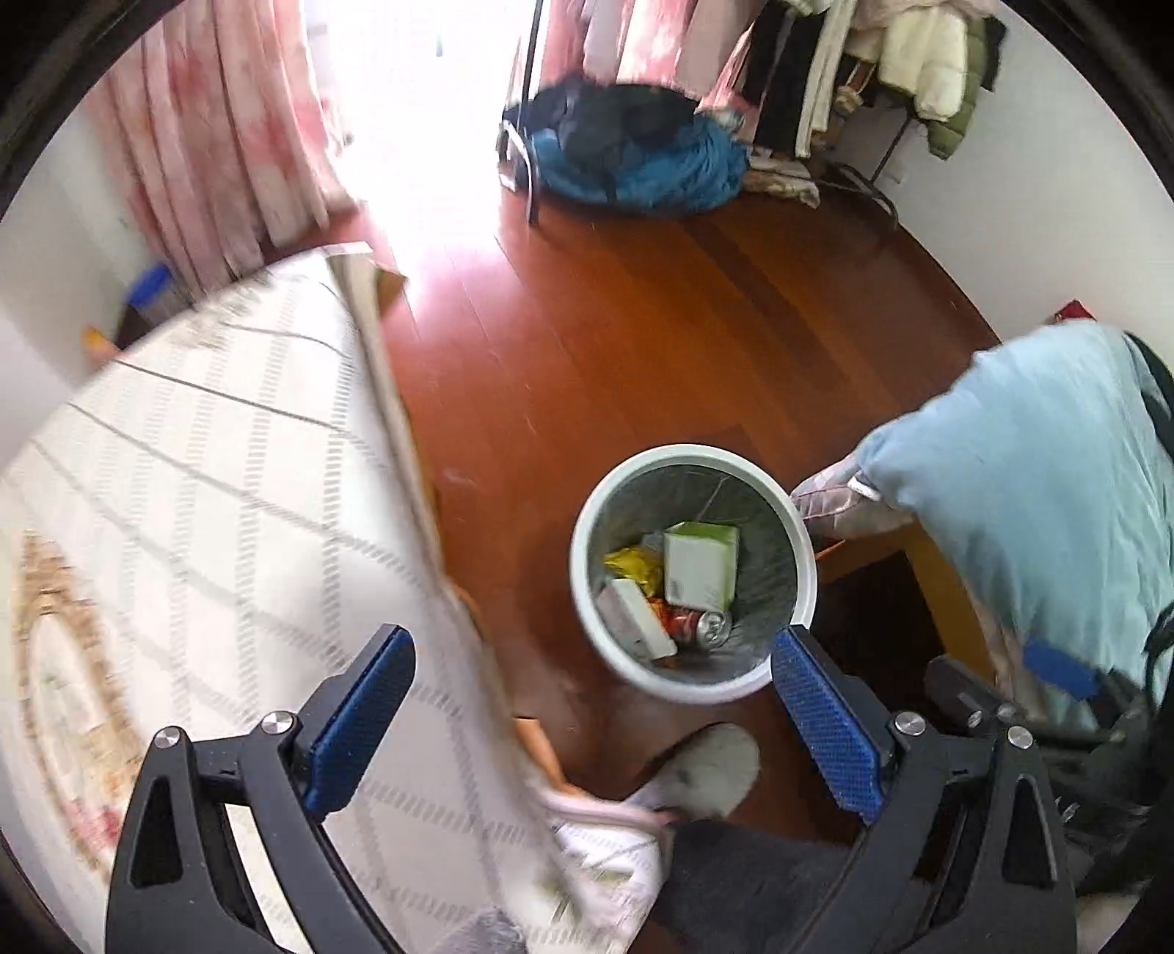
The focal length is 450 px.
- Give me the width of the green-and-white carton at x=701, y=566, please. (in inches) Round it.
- ~3 inches
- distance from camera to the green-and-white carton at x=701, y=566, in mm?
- ~501 millimeters
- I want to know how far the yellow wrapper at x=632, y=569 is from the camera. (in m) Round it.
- ~0.57 meters
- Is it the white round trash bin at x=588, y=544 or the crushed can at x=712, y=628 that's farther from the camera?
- the crushed can
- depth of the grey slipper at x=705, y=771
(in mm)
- ~505 millimeters
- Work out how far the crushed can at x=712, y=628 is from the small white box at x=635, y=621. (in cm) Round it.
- ~9 centimeters
